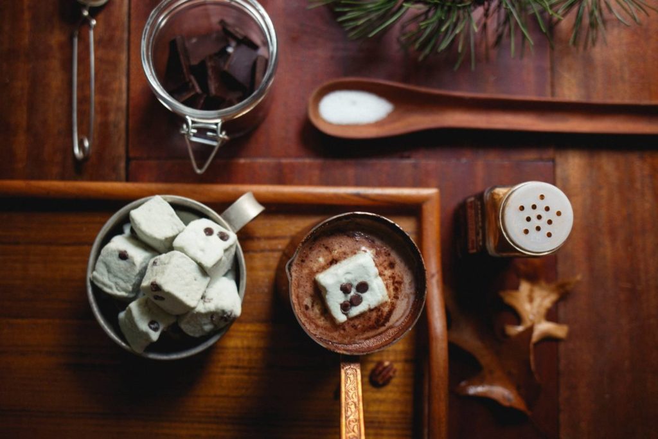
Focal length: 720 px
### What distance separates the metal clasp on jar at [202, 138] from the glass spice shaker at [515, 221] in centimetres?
19.9

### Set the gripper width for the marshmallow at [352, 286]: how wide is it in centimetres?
3.3

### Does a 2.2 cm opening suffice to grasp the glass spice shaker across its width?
no

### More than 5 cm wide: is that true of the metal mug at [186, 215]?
yes

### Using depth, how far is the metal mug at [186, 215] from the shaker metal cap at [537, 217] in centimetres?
20.2

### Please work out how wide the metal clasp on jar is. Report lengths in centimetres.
2.6

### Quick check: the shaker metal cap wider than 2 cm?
yes

